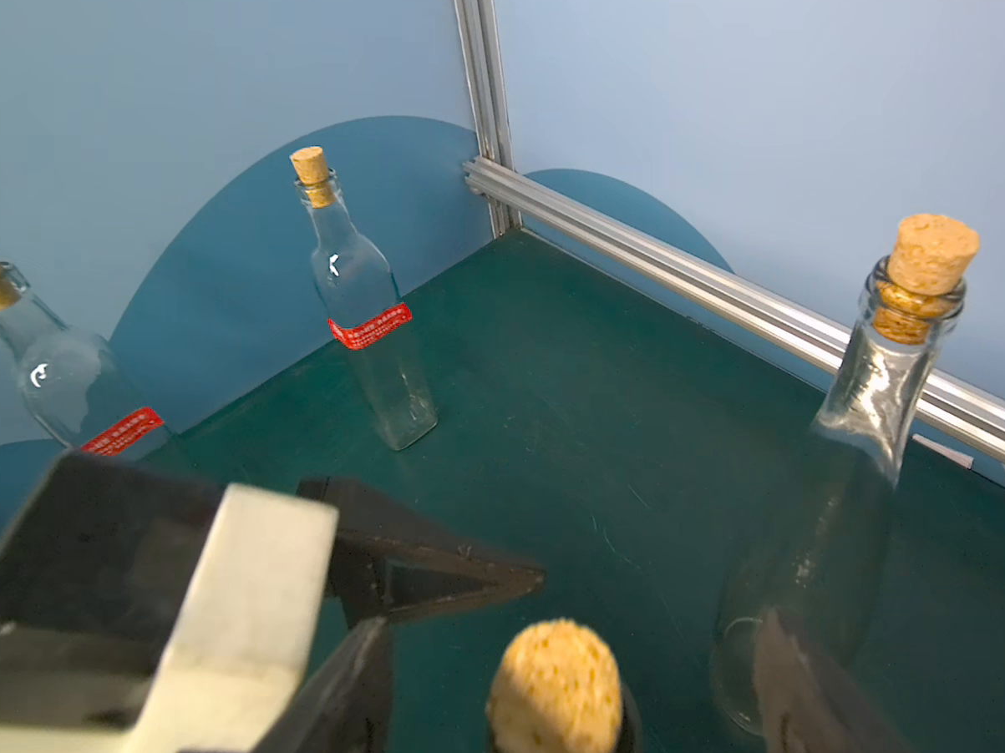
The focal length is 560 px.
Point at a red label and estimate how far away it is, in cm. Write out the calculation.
Pixel: (398, 315)
Endpoints: (334, 337), (411, 319)
Apparent size = sqrt((411 - 334)^2 + (337 - 319)^2) = 79 px
Physical size: about 6.4 cm
Distance from the camera = focal length * physical size / apparent size = 560 * 6.4 / 79 = 45.4 cm
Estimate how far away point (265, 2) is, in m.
0.524
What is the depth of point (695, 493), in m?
0.513
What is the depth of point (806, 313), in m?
0.565
